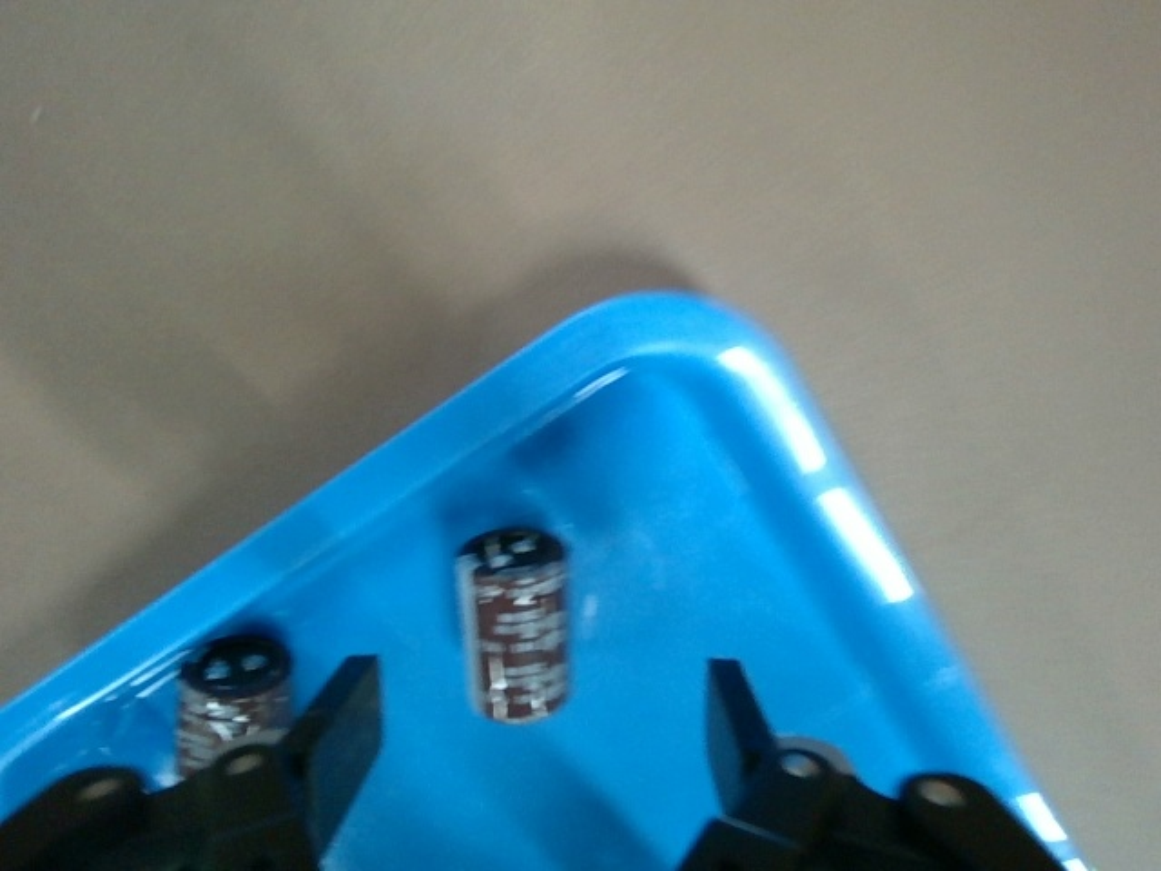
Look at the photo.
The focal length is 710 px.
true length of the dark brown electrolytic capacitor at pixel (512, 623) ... 5.4 cm
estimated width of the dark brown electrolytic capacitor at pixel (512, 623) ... 2.8 cm
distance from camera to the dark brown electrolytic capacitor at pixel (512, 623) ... 18.5 cm
